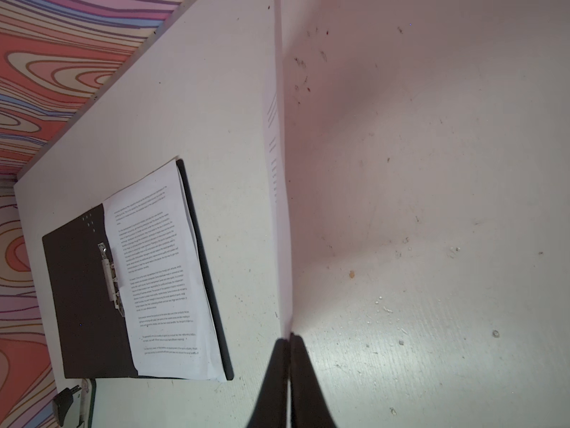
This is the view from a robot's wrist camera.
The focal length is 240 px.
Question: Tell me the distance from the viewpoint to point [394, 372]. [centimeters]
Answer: 24.4 cm

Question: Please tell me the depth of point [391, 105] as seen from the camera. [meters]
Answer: 0.230 m

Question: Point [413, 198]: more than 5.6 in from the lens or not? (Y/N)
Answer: Y

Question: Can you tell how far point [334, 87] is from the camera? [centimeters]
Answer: 25.3 cm

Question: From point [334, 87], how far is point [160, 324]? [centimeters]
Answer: 41.8 cm

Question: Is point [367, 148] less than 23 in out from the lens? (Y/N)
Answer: Y

